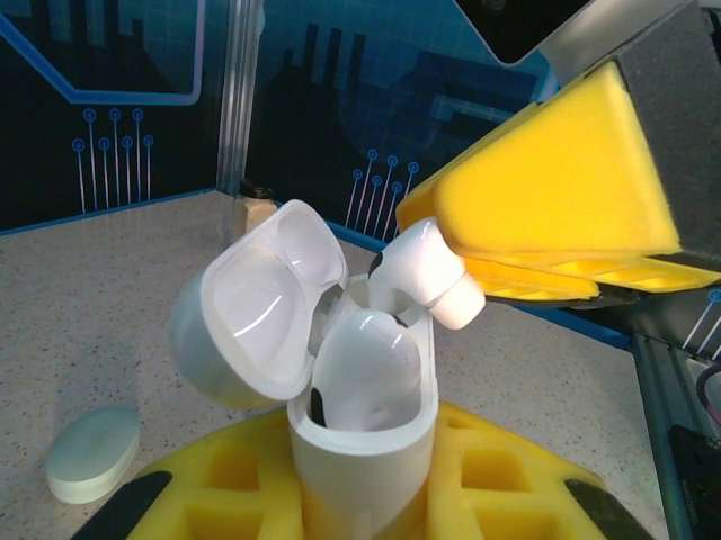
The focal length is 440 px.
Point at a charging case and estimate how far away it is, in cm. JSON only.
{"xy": [251, 321], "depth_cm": 6.1}
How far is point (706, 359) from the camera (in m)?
0.589
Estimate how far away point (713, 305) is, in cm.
57.0
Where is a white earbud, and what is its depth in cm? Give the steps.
Location: (366, 370)
Opposite edges: (313, 368), (420, 373)
Span in pixels = √((420 - 313)² + (373 - 368)²) = 107 px
Real span ≈ 1.5 cm
Depth = focal length × real span / span in pixels = 440 × 1.5 / 107 = 6.2 cm
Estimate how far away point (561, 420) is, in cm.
41.4
